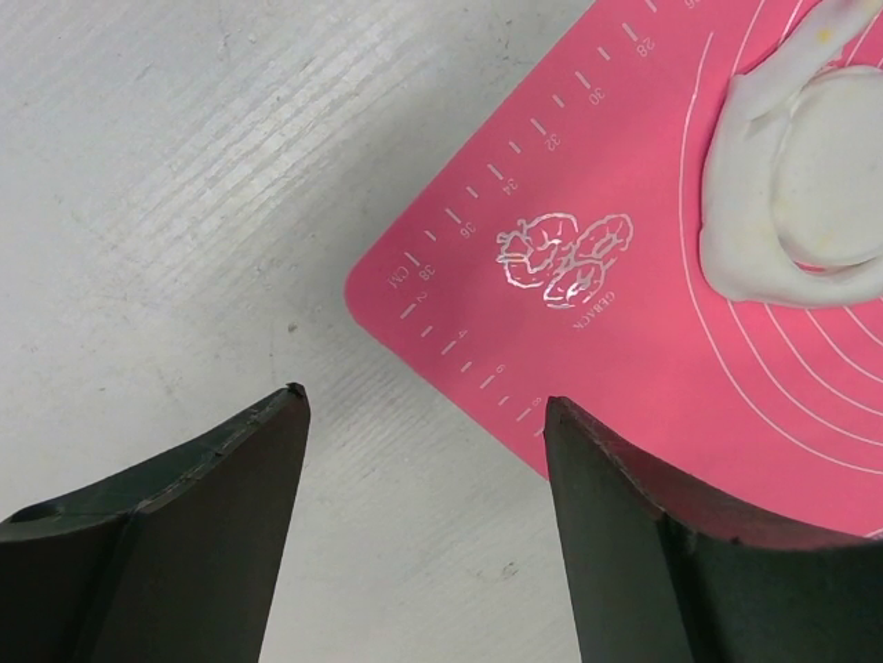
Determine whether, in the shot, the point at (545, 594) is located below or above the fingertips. below
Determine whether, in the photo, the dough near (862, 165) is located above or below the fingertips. above
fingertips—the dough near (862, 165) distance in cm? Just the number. 16.2
